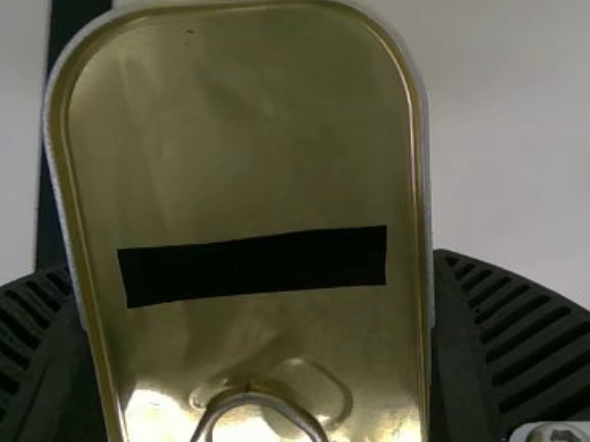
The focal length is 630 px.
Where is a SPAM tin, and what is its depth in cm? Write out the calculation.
Location: (237, 146)
Edge pixels: (79, 303), (432, 280)
Size in the image = sqrt((432 - 79)^2 + (303 - 280)^2) = 354 px
True size: about 5.5 cm
Depth = focal length * true size / size in the image = 630 * 5.5 / 354 = 9.8 cm
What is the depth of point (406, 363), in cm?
9.9
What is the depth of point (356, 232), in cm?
9.5
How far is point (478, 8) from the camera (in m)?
0.20
